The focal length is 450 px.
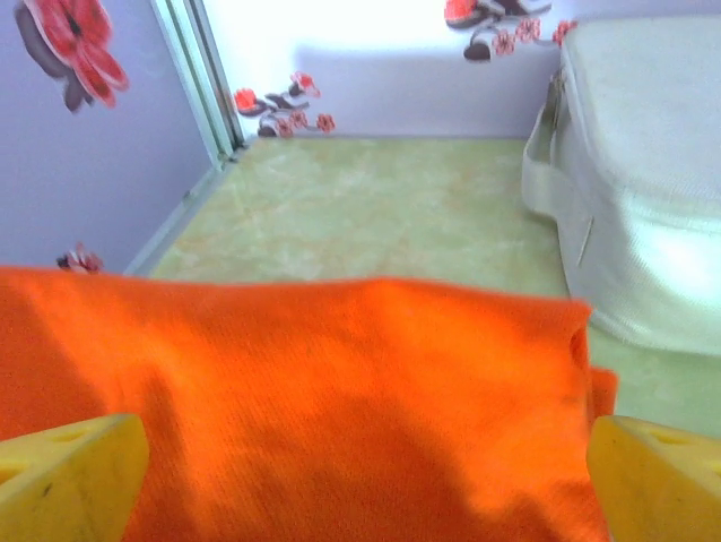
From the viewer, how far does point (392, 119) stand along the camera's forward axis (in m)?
0.47

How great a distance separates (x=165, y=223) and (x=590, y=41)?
39.7 cm

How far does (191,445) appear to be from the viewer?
0.13 metres

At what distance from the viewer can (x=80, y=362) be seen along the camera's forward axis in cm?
14.6

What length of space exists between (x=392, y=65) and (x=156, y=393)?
388 millimetres

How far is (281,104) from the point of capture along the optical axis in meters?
0.48

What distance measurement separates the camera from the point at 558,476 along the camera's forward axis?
0.12m

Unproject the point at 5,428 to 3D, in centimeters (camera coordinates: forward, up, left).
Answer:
(13.5, -4.8, 10.9)

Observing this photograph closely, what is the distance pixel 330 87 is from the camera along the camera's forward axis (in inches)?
18.04

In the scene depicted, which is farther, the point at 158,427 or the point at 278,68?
the point at 278,68

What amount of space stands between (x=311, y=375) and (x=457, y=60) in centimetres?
37.2

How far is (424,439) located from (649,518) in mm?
59

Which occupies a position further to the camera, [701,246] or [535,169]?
[535,169]

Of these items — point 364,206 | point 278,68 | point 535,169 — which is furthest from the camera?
point 278,68

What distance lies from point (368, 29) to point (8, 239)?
0.34 m

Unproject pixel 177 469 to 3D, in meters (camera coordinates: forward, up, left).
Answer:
(0.124, -0.055, 0.051)

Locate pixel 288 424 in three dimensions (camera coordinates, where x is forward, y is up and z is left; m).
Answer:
(0.128, -0.045, 0.021)

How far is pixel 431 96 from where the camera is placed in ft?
1.44

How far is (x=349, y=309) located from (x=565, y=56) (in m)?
0.27

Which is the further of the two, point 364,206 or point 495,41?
point 495,41

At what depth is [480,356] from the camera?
129 millimetres

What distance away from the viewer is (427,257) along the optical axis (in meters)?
0.31

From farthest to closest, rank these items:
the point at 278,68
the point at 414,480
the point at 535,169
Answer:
the point at 278,68, the point at 535,169, the point at 414,480
